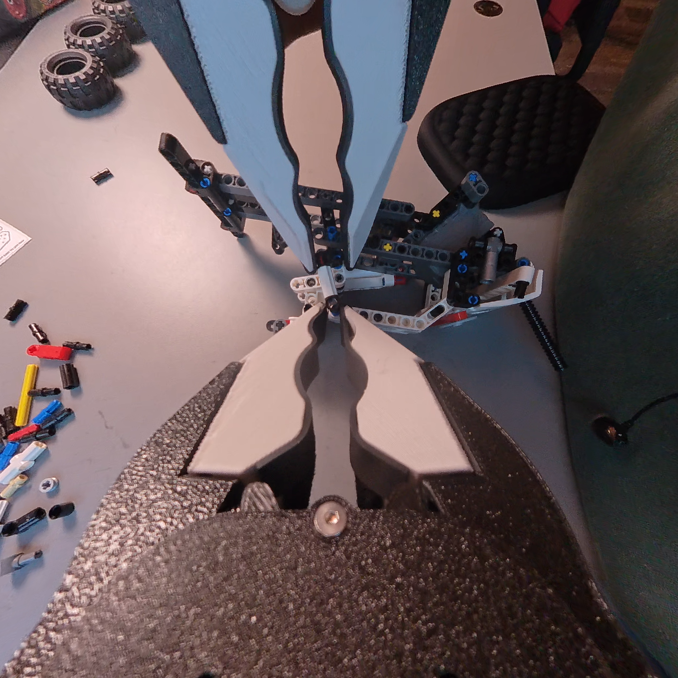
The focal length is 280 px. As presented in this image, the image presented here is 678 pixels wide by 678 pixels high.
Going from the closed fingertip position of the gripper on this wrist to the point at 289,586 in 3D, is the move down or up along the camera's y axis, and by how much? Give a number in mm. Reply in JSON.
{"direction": "down", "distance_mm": 53}

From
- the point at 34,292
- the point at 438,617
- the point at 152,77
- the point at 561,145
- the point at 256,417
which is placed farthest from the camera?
the point at 152,77

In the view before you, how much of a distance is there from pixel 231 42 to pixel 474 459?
0.442 feet

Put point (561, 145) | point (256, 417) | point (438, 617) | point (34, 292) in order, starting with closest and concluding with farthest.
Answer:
1. point (438, 617)
2. point (256, 417)
3. point (34, 292)
4. point (561, 145)

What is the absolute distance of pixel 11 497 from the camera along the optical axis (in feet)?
0.544

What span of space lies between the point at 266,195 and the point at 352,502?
0.170 m

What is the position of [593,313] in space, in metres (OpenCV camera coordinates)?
(0.163, -0.016, 0.183)

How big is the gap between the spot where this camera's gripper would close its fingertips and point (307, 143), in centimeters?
20.9

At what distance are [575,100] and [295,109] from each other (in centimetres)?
26.8

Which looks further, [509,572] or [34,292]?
[34,292]

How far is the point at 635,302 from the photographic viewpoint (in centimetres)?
15.7

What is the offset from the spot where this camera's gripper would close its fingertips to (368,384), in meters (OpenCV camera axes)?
(0.009, 0.029, -0.064)

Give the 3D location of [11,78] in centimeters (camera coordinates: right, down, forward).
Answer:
(-33.0, -26.2, 28.7)

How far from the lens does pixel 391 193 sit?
9.95 inches

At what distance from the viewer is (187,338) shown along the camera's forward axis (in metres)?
0.202

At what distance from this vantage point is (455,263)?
0.156 meters

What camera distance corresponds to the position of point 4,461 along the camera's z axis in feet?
0.555

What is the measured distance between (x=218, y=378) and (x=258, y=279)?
0.473ft

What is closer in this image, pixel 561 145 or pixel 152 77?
pixel 561 145

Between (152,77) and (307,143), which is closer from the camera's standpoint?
(307,143)

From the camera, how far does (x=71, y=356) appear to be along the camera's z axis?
0.640 feet

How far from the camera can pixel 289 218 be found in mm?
122

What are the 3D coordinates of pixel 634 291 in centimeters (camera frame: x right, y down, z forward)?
(16.4, -2.6, 15.9)

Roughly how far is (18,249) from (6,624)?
242 mm

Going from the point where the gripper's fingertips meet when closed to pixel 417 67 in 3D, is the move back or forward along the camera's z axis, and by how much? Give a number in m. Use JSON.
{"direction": "back", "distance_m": 0.060}

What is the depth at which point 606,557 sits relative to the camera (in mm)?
163

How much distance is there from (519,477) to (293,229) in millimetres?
117
